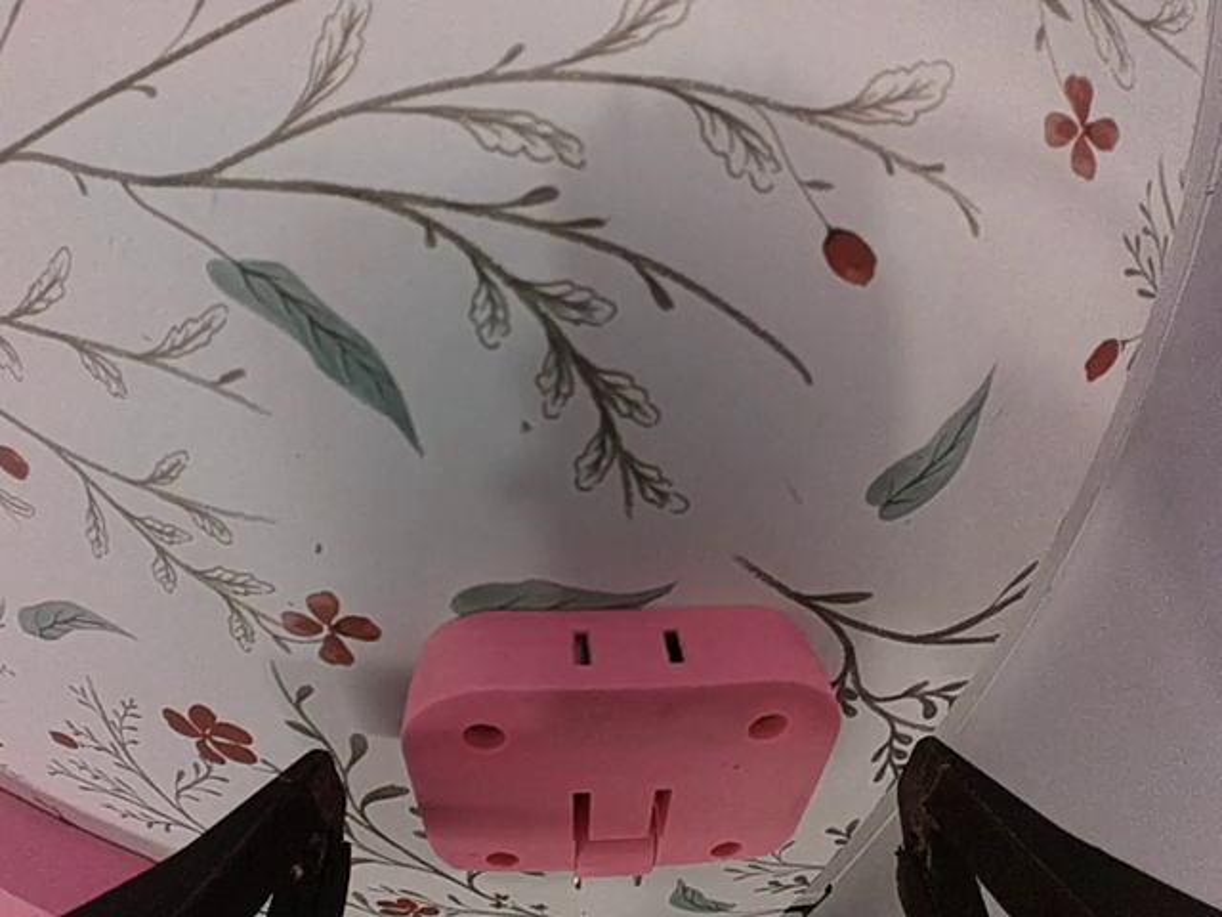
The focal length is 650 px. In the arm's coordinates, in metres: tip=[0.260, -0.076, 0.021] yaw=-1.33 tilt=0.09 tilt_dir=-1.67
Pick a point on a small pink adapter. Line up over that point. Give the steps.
Small pink adapter: pixel (619, 736)
Spot straight below the gripper: (621, 790)
Offset right in the picture ≈ 0.000 m
Offset up in the picture ≈ 0.017 m
Picture right, in the arm's axes = (cos(yaw), sin(yaw)) = (cos(-1.33), sin(-1.33)) = (0.238, -0.971)
Picture up, in the arm's axes = (-sin(yaw), cos(yaw)) = (0.971, 0.238)
Move = offset right × picture right + offset up × picture up = 0.000 × (0.238, -0.971) + 0.017 × (0.971, 0.238) = (0.017, 0.004) m
Target = tip + move = (0.260, -0.076) + (0.017, 0.004) = (0.277, -0.072) m
Distance to move = √(0.017² + 0.004²) = 0.017 m
Lined up already (within 0.02 m)? 0.017 < 0.02, so yes
